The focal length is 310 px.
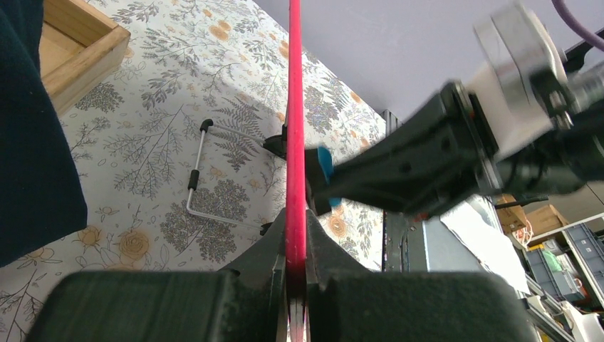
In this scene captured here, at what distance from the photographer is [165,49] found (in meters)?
0.476

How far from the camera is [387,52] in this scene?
853 millimetres

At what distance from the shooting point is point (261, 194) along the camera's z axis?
0.442 m

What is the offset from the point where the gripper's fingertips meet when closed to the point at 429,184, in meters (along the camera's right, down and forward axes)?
(0.093, -0.012, 0.069)

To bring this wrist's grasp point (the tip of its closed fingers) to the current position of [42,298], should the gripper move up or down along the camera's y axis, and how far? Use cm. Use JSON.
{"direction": "down", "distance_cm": 7.9}

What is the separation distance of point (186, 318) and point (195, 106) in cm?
46.0

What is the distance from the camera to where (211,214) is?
0.373 metres

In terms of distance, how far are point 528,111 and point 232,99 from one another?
1.441ft

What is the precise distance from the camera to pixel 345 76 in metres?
0.920

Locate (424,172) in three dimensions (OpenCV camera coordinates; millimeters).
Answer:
(81, 0, 203)

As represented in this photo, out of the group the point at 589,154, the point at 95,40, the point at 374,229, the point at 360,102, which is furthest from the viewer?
the point at 360,102

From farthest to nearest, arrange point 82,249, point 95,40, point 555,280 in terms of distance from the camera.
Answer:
point 555,280 > point 95,40 > point 82,249

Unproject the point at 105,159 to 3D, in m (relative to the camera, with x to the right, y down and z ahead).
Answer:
(-0.213, -0.014, 0.326)

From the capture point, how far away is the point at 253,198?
42.9 cm

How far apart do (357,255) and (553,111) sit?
39.2 centimetres

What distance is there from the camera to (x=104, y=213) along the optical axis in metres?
0.298

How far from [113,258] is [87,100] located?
190 mm

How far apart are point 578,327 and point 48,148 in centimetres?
123.2

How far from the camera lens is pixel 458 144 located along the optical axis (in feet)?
0.607

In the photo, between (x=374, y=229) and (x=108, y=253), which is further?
(x=374, y=229)

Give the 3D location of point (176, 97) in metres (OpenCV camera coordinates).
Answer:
(-0.181, -0.109, 0.438)

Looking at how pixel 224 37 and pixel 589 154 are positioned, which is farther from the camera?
pixel 224 37

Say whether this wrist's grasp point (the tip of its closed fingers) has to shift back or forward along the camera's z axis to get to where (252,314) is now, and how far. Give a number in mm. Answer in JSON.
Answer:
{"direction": "back", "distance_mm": 102}

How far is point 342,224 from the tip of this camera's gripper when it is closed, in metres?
0.387

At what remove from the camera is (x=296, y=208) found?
0.306ft

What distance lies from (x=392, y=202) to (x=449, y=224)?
0.614 meters
